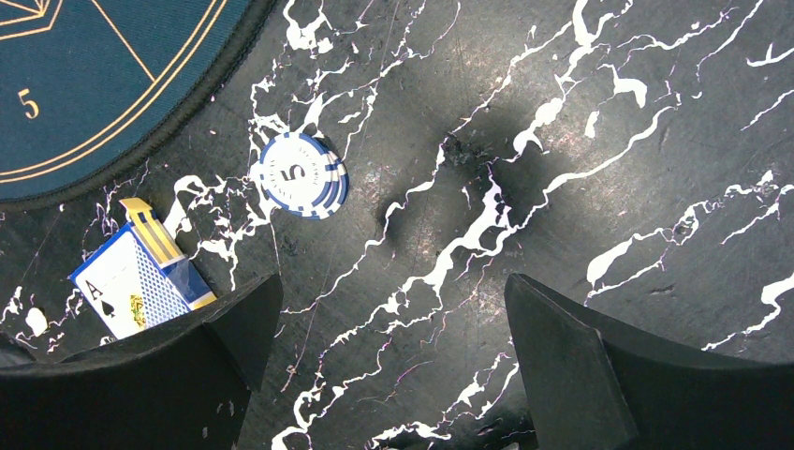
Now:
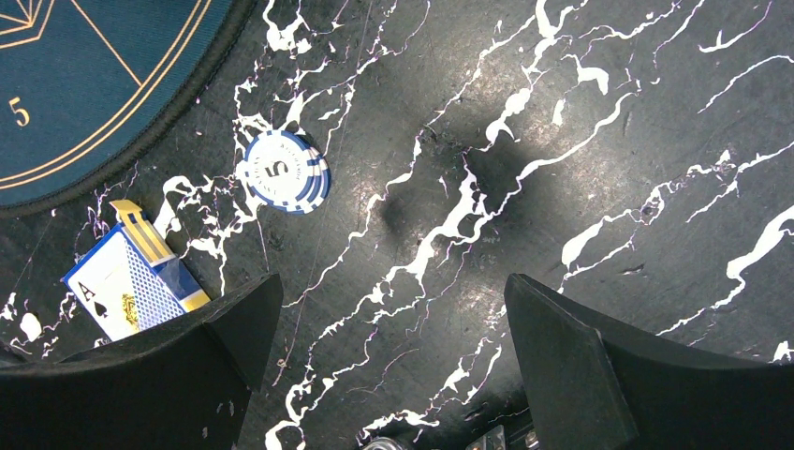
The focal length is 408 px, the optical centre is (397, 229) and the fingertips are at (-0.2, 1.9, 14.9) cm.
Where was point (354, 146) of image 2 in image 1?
[374, 152]
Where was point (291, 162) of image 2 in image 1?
[309, 166]
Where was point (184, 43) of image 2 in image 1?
[201, 38]
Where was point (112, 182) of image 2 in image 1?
[122, 179]
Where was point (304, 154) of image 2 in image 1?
[322, 158]
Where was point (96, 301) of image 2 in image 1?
[104, 300]
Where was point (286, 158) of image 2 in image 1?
[303, 162]
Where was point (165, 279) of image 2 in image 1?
[174, 281]
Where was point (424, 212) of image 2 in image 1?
[445, 222]
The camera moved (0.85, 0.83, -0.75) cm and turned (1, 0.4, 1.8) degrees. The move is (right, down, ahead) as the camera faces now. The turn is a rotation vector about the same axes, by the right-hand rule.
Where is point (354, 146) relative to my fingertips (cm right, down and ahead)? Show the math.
Same point in image 1: (374, 152)
Lens distortion: small
With the camera's turn undone = (374, 152) rotated by (-1, -0.4, -1.8) degrees = (369, 160)
Disparity in x = 369 - 354 = 15 px
Pixels from centre = 369 - 397 = -28 px
Depth = (focal length × move right - pixels from centre × move ahead) / disparity = (408 × 0.85 - (-28) × (-0.75)) / 15 = (346.8 - 21) / 15 = 325.8 / 15 = 21.7 cm
Right of the camera = (x - centre x) × depth / focal length = (354 - 397) × 21.7 / 408 = -2.3 cm
Down from the camera = (y - centre y) × depth / focal length = (146 - 229) × 21.7 / 408 = -4.4 cm
Offset = (right, down, depth) - fingertips = (-2.3, -4.4, 21.7) - (-0.2, 1.9, 14.9) = (-2.1, -6.3, 6.8) cm
Would closing now pinch that exact spot? no
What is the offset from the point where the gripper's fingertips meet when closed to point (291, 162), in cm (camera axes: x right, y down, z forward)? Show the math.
Same point in image 1: (309, 166)
Lens distortion: small
With the camera's turn undone = (309, 166) rotated by (-1, -0.4, -1.8) degrees = (304, 176)
Disparity in y = 176 - 162 = 14 px
Pixels from centre = 176 - 229 = -53 px
Depth = (focal length × move down - pixels from centre × move ahead) / disparity = (408 × 0.83 - (-53) × (-0.75)) / 14 = (338.64 - 39.75) / 14 = 298.89 / 14 = 21.3 cm
Right of the camera = (x - centre x) × depth / focal length = (291 - 397) × 21.3 / 408 = -5.5 cm
Down from the camera = (y - centre y) × depth / focal length = (162 - 229) × 21.3 / 408 = -3.5 cm
Offset = (right, down, depth) - fingertips = (-5.5, -3.5, 21.3) - (-0.2, 1.9, 14.9) = (-5.3, -5.4, 6.4) cm
Would closing now pinch that exact spot? no
